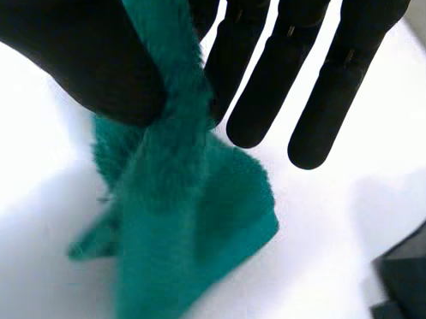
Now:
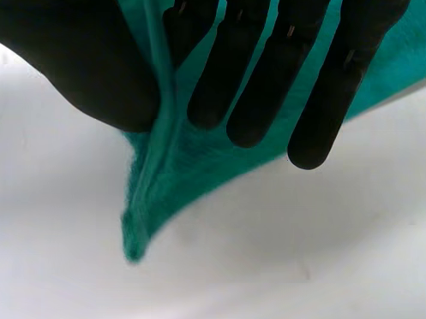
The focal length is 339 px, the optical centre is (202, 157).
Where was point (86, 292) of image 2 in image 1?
out of view
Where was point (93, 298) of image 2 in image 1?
out of view
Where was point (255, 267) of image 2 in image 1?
out of view
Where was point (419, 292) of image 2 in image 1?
out of view
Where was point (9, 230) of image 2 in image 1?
out of view
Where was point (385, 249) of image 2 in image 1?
out of view
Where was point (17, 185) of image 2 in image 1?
out of view
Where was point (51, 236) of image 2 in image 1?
out of view
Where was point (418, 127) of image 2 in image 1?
out of view
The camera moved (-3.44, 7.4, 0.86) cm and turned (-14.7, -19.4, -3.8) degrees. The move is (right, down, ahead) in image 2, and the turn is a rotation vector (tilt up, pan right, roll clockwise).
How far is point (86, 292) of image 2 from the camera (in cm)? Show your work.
In image 1: out of view, so can't triangulate
Estimated depth ≈ 19.5 cm
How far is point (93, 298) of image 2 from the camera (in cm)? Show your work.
In image 1: out of view, so can't triangulate
Estimated depth ≈ 19.5 cm
